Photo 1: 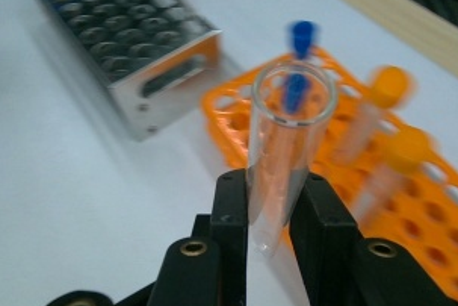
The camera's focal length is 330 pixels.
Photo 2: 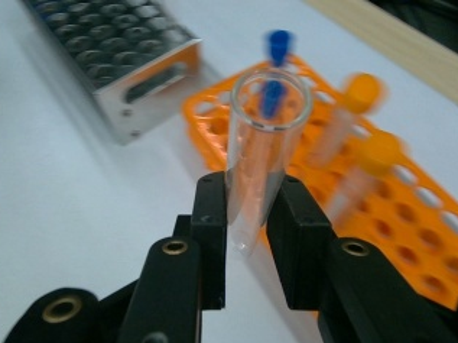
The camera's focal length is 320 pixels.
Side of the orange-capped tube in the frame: right.
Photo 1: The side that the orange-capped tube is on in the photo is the right.
